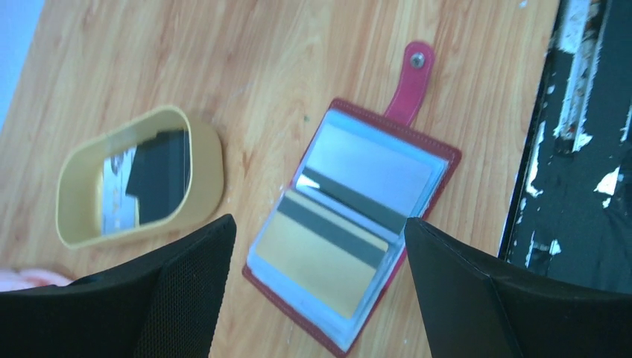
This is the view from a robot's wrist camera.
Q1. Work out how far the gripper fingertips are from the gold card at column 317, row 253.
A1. around 2.8 inches

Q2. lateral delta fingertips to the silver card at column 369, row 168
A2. right by 1.3 inches

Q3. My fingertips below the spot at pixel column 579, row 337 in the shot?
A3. no

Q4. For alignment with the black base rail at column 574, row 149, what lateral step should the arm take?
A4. right by 5.7 inches

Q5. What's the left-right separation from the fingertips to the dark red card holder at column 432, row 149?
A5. right by 2.8 inches

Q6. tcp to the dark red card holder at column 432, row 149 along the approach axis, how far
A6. around 2.8 inches

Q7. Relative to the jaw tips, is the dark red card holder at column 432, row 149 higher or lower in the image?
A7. higher

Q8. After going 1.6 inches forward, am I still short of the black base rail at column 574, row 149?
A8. yes

